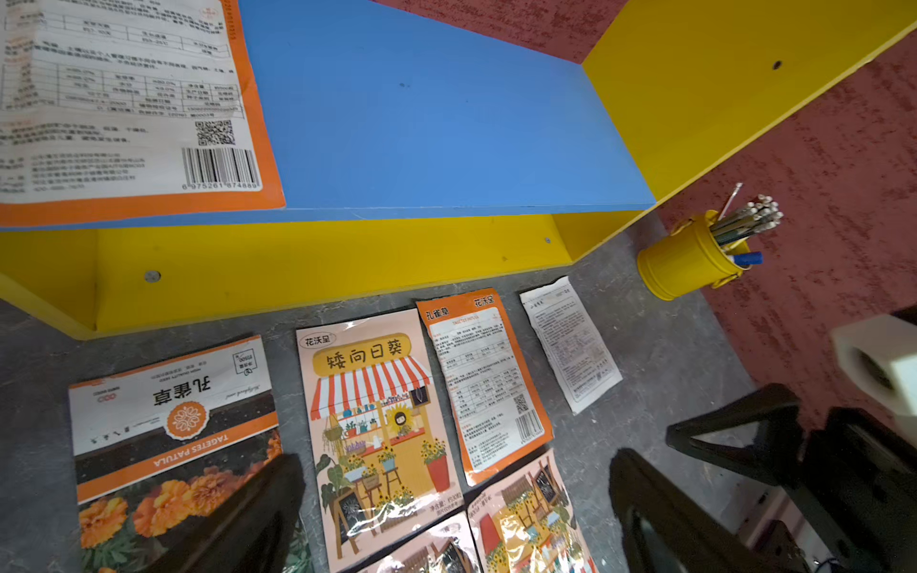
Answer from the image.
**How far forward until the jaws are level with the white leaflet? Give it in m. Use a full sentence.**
The remaining forward travel before the fingers are even with the white leaflet is 0.269 meters.

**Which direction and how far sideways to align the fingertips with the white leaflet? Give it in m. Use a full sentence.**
Taken left-right from the claw, the white leaflet is located 0.145 meters right.

